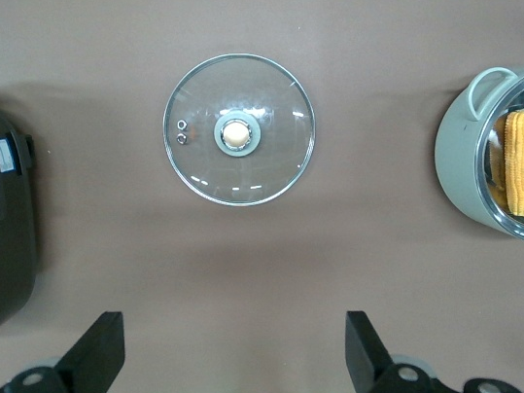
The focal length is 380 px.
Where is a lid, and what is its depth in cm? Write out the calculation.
Location: (238, 117)
Endpoints: (239, 54), (239, 205)
Apparent span = 205 - 54 = 151 px
Physical span ≈ 23.7 cm
Distance = focal length * physical span / apparent span = 380 * 23.7 / 151 = 59.6 cm
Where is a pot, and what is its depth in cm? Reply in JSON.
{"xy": [500, 90], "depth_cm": 47.6}
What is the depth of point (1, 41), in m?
0.573
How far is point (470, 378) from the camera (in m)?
0.667
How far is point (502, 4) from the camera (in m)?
0.572
